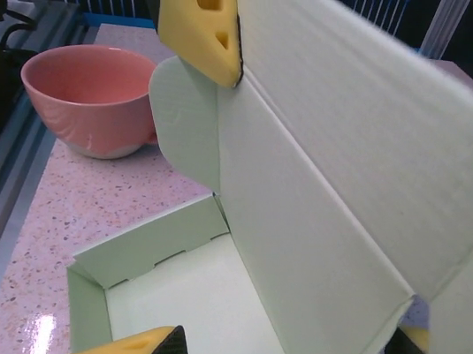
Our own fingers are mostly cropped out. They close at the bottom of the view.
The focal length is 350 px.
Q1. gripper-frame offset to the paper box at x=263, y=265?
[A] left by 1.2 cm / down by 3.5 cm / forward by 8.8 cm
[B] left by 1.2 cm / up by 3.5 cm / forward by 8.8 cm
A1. [A] left by 1.2 cm / down by 3.5 cm / forward by 8.8 cm

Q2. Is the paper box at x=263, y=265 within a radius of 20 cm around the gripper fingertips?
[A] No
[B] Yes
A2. [B] Yes

